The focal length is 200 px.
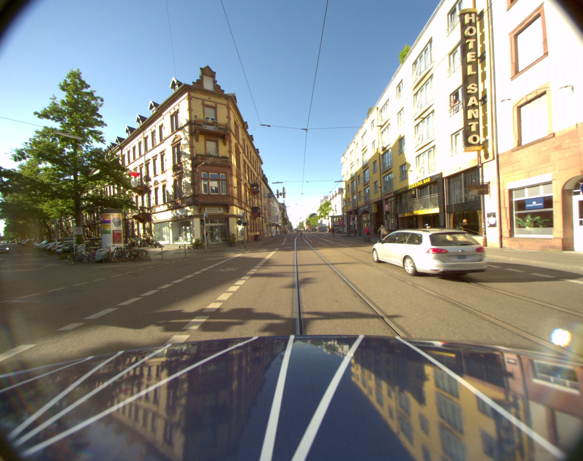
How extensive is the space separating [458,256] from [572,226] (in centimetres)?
909

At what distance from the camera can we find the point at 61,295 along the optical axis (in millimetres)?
6454

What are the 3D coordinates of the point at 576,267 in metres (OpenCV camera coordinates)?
(9.26, 1.14, 6.69)

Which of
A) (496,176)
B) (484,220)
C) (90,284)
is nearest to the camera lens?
(90,284)

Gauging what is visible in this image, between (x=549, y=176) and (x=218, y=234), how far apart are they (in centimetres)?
2431

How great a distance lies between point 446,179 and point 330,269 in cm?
1279

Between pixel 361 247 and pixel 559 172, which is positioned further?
pixel 361 247

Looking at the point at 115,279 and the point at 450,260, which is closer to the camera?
the point at 450,260

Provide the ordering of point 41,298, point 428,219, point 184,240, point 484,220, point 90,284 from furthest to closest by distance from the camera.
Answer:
1. point 428,219
2. point 184,240
3. point 484,220
4. point 90,284
5. point 41,298

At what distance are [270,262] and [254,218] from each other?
75.3ft

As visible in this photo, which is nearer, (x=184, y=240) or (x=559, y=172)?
(x=559, y=172)

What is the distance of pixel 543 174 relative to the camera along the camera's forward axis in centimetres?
916

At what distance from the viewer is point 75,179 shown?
2019cm

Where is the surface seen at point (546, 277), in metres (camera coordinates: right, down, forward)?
(7.50, 1.32, 6.06)

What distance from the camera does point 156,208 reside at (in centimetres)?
2630

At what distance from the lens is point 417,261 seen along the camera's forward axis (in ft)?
19.1

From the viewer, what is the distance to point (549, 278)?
5909 mm

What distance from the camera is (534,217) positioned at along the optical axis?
428 inches

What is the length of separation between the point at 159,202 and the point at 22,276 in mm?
15753

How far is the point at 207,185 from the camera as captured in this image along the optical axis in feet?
71.5

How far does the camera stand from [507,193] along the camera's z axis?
425 inches

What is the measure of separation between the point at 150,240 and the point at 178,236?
712cm

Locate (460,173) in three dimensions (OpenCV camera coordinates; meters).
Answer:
(11.30, -3.97, 13.74)
